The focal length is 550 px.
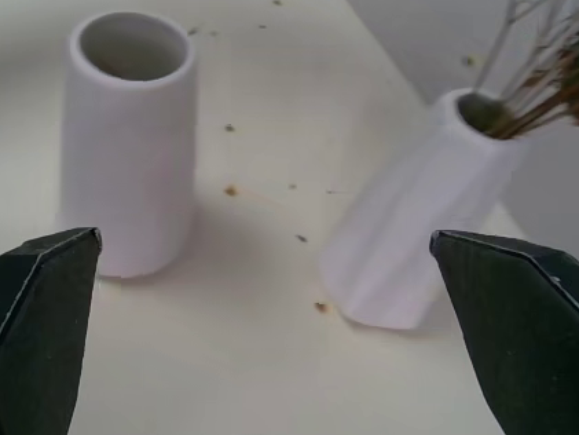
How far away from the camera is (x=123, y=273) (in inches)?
12.04

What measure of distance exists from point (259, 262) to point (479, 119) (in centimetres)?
16.1

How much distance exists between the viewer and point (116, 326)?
0.983 ft

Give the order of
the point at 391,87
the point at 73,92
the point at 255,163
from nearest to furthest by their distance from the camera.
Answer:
1. the point at 73,92
2. the point at 255,163
3. the point at 391,87

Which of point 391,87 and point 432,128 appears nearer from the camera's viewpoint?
point 432,128

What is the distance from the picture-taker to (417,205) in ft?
0.889

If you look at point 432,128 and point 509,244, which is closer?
point 509,244

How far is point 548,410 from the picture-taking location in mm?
79

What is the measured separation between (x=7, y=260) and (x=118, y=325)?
0.795 ft

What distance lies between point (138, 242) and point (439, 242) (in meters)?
0.215

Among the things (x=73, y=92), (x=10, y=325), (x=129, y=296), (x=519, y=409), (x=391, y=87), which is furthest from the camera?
(x=391, y=87)

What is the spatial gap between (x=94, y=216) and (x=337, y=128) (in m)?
0.232

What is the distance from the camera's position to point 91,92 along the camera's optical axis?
218 mm

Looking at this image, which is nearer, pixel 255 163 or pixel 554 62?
pixel 554 62

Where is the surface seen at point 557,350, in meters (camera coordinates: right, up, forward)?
(0.035, -0.017, 0.076)

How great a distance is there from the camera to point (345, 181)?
1.357ft

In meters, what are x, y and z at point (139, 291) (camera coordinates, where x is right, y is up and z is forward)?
(-0.089, -0.044, 0.316)

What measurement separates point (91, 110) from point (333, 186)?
219 mm

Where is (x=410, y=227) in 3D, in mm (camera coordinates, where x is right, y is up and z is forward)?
(60, -5, 279)

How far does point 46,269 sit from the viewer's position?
7.2 cm

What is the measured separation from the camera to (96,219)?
0.893 feet

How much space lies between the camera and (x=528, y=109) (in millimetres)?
245
